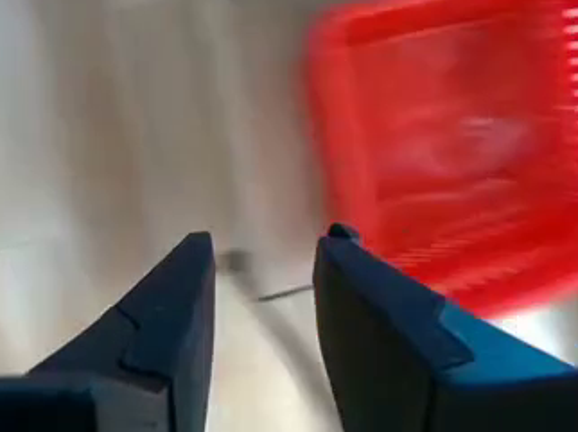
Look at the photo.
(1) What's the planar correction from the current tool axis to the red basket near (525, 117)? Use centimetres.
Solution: right 15.3 cm, down 3.2 cm
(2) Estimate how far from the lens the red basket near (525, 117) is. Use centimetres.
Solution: about 30.3 cm
